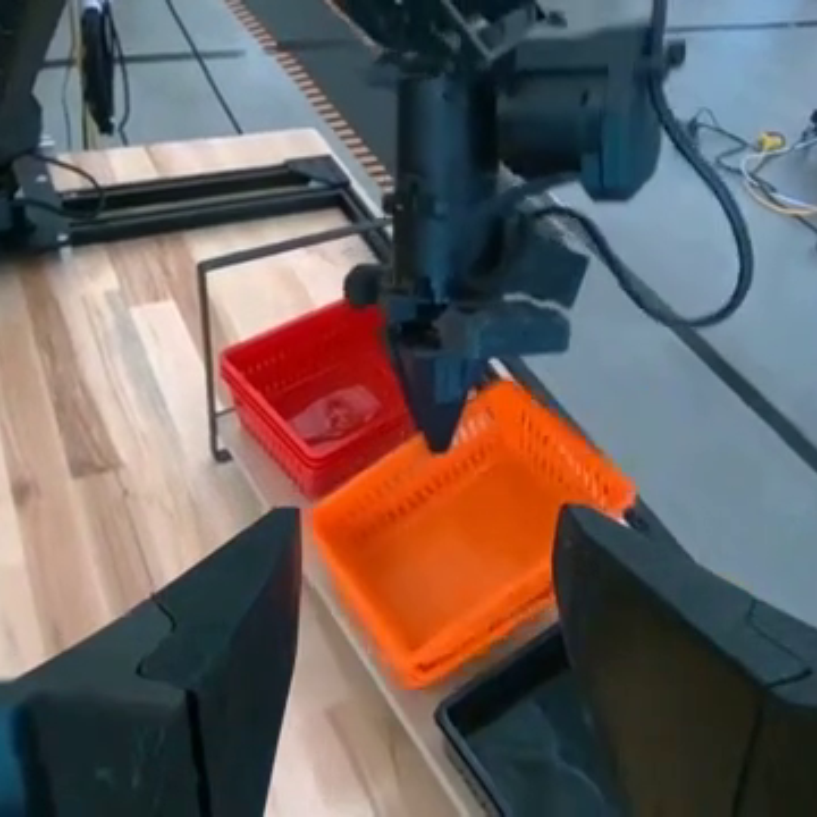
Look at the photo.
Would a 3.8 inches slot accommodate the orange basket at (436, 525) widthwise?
No
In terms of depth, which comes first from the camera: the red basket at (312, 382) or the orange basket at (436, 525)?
orange basket
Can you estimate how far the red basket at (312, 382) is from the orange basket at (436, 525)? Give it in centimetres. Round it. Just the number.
16
